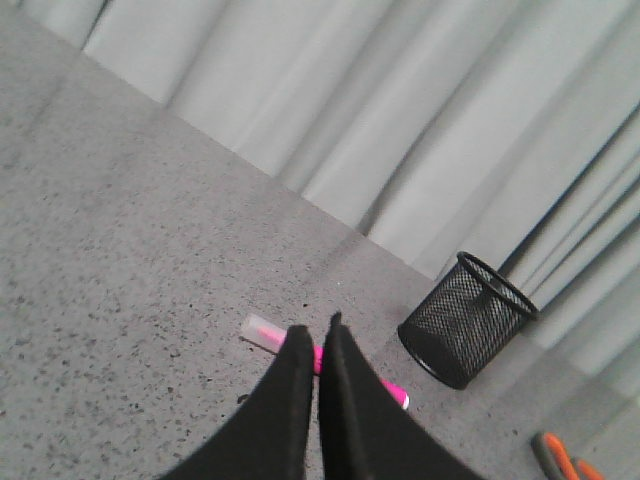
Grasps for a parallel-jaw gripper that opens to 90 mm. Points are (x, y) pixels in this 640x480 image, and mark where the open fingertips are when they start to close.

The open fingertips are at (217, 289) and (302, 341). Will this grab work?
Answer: No

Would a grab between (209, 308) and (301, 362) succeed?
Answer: Yes

